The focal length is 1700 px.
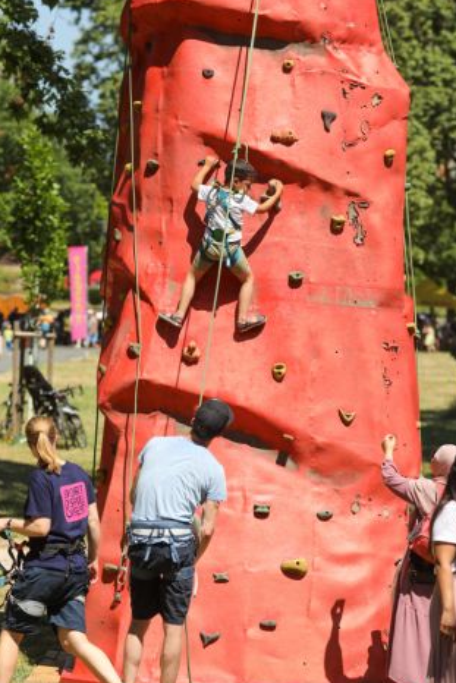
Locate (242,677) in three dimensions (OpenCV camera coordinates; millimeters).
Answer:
(93, 2134, 10816)

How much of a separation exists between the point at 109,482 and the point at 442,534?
12.4 ft

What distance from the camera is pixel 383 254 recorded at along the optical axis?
37.7 ft

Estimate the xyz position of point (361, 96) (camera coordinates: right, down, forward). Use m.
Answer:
(0.90, -1.66, 11.50)

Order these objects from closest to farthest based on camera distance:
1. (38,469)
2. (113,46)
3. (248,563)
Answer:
(38,469) < (248,563) < (113,46)

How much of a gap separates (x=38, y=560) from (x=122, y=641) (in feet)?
6.05

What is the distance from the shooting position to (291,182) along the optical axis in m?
11.3

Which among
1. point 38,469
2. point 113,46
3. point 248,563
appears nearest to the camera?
point 38,469

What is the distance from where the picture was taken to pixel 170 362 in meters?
11.1

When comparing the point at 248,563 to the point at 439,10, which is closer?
the point at 248,563

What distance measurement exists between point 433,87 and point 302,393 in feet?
126

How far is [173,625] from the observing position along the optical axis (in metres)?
9.12

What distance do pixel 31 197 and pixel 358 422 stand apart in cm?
3637

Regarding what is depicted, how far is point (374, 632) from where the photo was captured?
11.2m

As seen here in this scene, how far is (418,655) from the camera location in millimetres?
10230

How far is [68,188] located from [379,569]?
2345 inches

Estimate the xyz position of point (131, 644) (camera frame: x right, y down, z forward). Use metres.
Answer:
(-0.54, 1.69, 9.49)

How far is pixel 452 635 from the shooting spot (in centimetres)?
790

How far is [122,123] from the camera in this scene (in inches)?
474

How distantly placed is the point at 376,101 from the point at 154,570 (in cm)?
405

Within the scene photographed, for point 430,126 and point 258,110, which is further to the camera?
point 430,126

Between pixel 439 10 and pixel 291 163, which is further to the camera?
pixel 439 10

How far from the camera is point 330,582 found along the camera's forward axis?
11.1 metres
